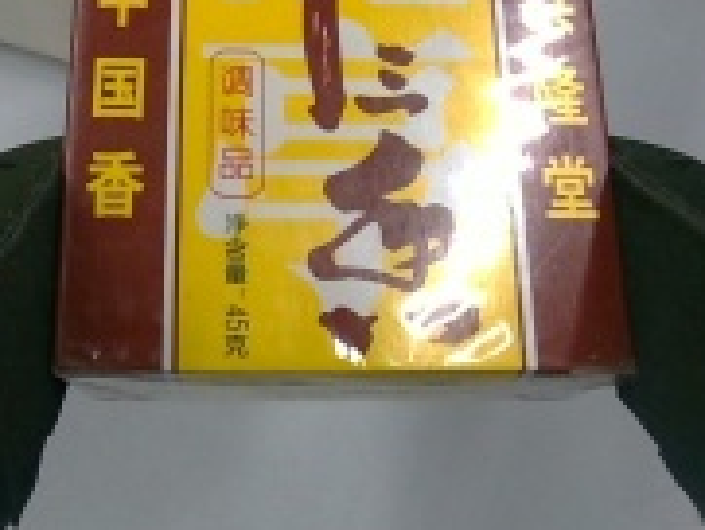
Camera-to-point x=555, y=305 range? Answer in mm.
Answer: 82 mm
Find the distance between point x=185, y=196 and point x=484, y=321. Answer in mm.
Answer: 31 mm
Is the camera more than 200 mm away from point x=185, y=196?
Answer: no
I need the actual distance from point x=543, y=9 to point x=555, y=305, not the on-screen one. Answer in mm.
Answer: 31 mm
